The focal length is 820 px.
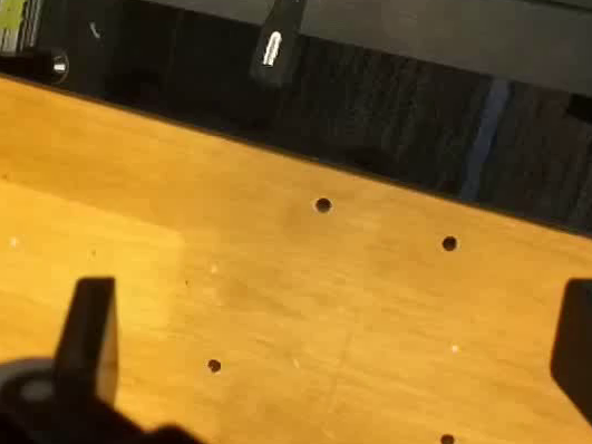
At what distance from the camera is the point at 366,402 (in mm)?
546

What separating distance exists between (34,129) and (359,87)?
89.5cm

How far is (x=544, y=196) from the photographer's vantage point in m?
1.38

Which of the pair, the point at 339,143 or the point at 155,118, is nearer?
the point at 155,118

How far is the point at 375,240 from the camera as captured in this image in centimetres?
52.8

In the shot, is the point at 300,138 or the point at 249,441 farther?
the point at 300,138

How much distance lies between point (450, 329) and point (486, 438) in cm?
7.6

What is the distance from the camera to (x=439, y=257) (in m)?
0.53

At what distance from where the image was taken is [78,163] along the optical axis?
54.1cm

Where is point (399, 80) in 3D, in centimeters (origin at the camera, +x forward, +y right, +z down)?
(136.8, 16.5, -22.9)

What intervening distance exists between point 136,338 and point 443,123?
0.92 meters

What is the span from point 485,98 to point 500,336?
35.12 inches

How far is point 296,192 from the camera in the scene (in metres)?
0.53

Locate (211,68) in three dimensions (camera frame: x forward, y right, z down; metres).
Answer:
(1.380, -0.145, -0.259)

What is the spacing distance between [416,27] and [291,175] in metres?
0.13

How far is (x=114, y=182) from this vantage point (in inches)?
21.28

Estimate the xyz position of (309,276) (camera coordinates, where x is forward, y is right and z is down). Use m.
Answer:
(0.537, 0.008, 0.035)

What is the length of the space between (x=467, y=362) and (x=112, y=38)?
3.351 feet

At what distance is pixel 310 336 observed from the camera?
0.54m

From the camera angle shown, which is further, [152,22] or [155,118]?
[152,22]

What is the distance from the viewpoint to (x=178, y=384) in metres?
0.56
